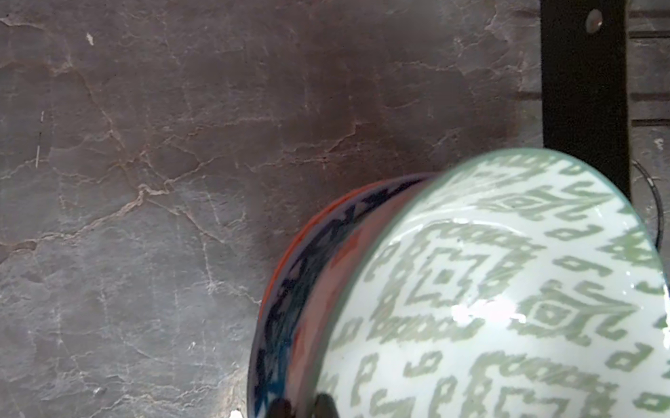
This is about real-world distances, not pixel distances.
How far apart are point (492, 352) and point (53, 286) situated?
19.1 cm

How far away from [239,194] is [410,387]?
0.363ft

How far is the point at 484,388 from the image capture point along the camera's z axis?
0.164 meters

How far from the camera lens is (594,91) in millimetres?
173

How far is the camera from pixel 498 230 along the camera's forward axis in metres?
0.147

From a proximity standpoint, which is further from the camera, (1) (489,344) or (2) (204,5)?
(2) (204,5)

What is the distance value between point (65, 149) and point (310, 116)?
4.63 inches

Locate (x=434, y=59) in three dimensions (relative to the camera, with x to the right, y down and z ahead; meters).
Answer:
(0.048, -0.070, 0.225)

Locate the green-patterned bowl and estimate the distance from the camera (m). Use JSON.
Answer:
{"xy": [492, 343], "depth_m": 0.163}

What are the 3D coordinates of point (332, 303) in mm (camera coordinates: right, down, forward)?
(-1, 17, 91)

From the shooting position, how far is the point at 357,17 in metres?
0.219

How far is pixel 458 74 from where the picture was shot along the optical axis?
8.93 inches

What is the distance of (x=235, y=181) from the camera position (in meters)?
0.217

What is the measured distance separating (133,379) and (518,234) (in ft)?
0.589

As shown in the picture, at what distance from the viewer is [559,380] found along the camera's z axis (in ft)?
0.517

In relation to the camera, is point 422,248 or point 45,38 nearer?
point 422,248

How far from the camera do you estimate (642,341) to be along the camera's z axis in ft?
0.475

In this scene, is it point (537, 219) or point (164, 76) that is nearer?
point (537, 219)
